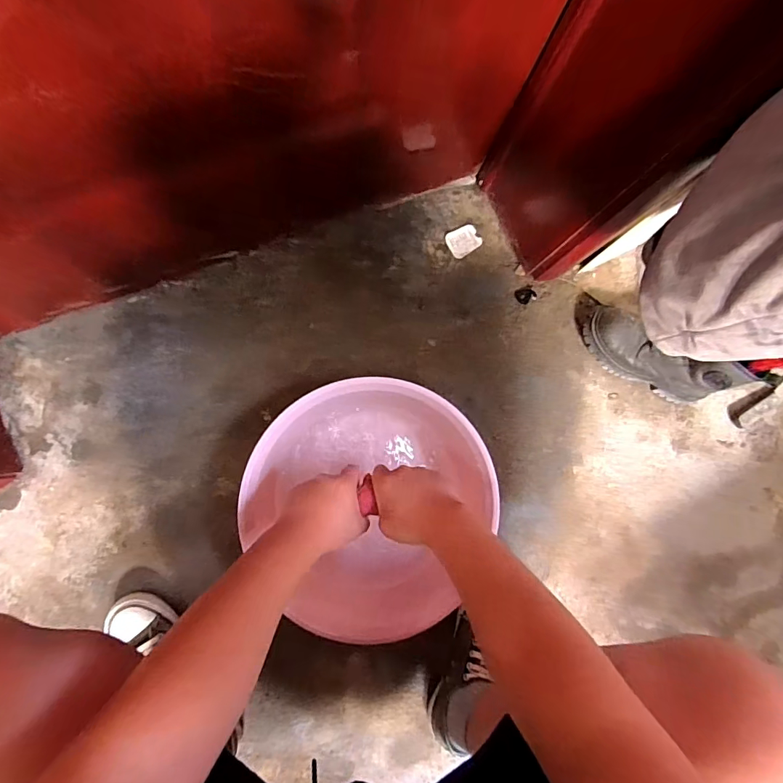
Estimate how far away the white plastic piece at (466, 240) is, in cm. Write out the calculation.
Edges: (448, 250), (477, 231)
Real size: about 6.3 cm
Size in pixels = sqrt((477 - 448)^2 + (250 - 231)^2) = 35 px
Focal length: about 440 px
Depth = focal length * real size / size in pixels = 440 * 6.3 / 35 = 79.2 cm
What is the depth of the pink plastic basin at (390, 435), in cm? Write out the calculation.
Edges: (368, 377), (368, 645)
Real size: about 41.2 cm
Size in pixels = 645 - 377 = 268 px
Depth = focal length * real size / size in pixels = 440 * 41.2 / 268 = 67.6 cm
